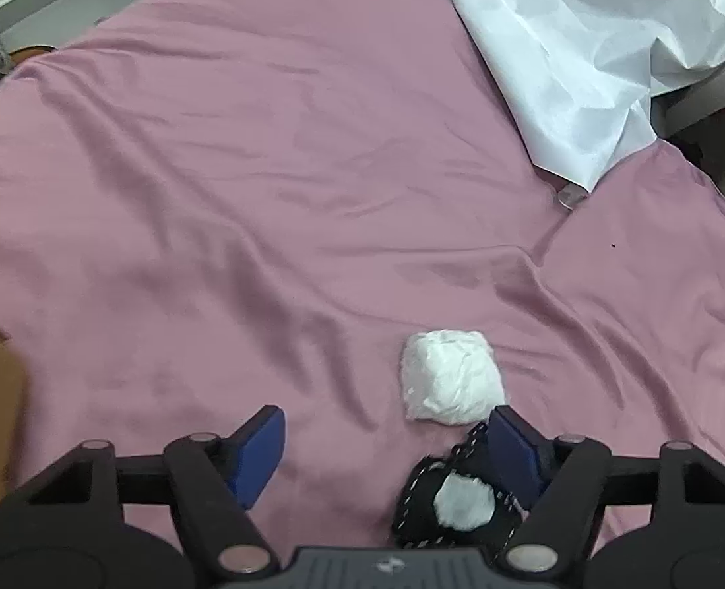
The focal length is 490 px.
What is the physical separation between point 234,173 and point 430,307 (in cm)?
12.7

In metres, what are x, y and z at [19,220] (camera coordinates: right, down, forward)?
(-0.184, -0.040, 0.215)

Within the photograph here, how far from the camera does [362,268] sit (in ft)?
0.812

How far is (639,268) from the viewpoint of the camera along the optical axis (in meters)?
0.299

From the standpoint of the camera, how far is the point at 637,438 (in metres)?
0.236

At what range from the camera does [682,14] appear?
1.268 feet

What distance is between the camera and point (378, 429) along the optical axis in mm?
211

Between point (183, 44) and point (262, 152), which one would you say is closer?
point (262, 152)

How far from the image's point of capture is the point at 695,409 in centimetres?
25.0

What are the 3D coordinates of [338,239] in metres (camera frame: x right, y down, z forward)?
(-0.012, -0.029, 0.253)

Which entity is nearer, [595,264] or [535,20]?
[595,264]

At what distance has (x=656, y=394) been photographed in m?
0.250

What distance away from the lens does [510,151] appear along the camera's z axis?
0.320 metres

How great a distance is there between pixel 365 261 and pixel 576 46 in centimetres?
37.9

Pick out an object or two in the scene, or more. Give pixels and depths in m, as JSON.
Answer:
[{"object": "black plush", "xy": [450, 501], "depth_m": 0.183}, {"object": "bed", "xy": [236, 175], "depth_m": 0.256}]

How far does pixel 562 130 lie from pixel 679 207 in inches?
4.94

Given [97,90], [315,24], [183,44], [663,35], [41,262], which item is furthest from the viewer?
[663,35]
